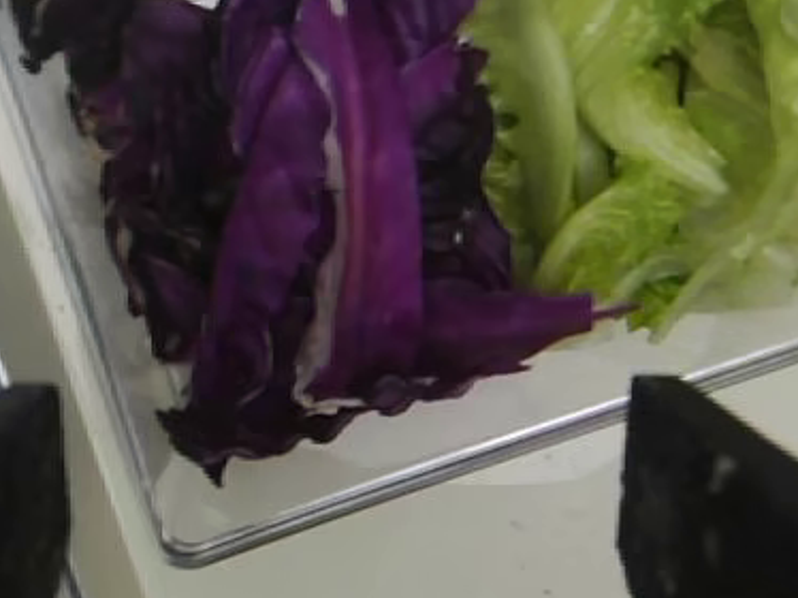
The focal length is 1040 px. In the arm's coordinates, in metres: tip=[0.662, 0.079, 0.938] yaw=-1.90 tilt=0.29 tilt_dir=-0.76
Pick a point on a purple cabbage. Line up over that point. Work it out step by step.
Purple cabbage: pixel (318, 178)
Spot straight below the gripper: (275, 286)
Gap right in the image ≈ 0.010 m
Gap up in the image ≈ 0.024 m
Image right, in the arm's axes = (cos(yaw), sin(yaw)) = (cos(-1.90), sin(-1.90)) = (-0.323, -0.946)
Image up, in the arm's axes = (-sin(yaw), cos(yaw)) = (0.946, -0.323)
Move = gap right * image right + gap up * image up = 0.010 * (-0.323, -0.946) + 0.024 * (0.946, -0.323) = (0.019, -0.017) m
Target = tip + move = (0.662, 0.079) + (0.019, -0.017) = (0.681, 0.062) m
Length of the move = sqrt(0.019^2 + (-0.017)^2) = 0.025 m
Lined up before the move (within 0.02 m)? 0.025 >= 0.02, so no
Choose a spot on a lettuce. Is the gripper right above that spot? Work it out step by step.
Lettuce: pixel (679, 71)
Spot straight below the gripper: (275, 286)
Gap right in the image ≈ 0.094 m
Gap up in the image ≈ 0.048 m
Image right, in the arm's axes = (cos(yaw), sin(yaw)) = (cos(-1.90), sin(-1.90)) = (-0.323, -0.946)
Image up, in the arm's axes = (-sin(yaw), cos(yaw)) = (0.946, -0.323)
Move = gap right * image right + gap up * image up = 0.094 * (-0.323, -0.946) + 0.048 * (0.946, -0.323) = (0.015, -0.104) m
Target = tip + move = (0.662, 0.079) + (0.015, -0.104) = (0.677, -0.025) m
Length of the move = sqrt(0.015^2 + (-0.104)^2) = 0.105 m
Lined up (within 0.02 m)? 0.105 >= 0.02, so no
